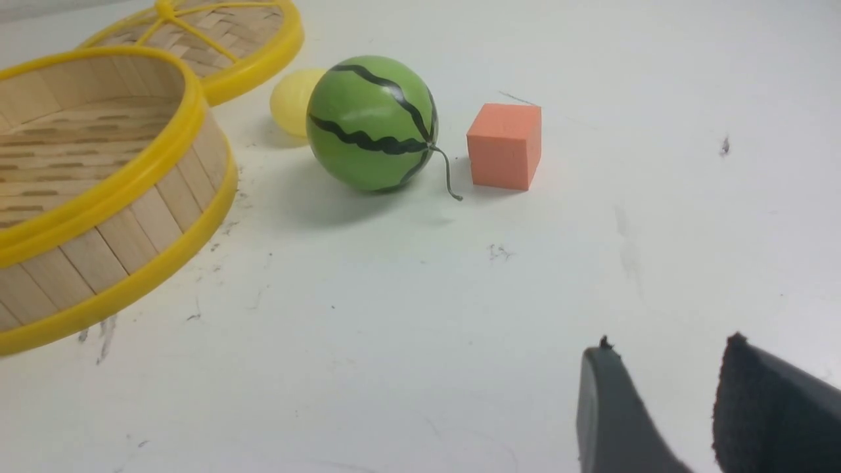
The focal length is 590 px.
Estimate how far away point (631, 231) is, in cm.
31.0
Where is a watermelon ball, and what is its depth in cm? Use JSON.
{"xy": [372, 113], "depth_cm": 31.7}
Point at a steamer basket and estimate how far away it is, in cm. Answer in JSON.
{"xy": [80, 158], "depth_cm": 39.1}
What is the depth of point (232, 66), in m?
0.487
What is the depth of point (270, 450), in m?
0.249
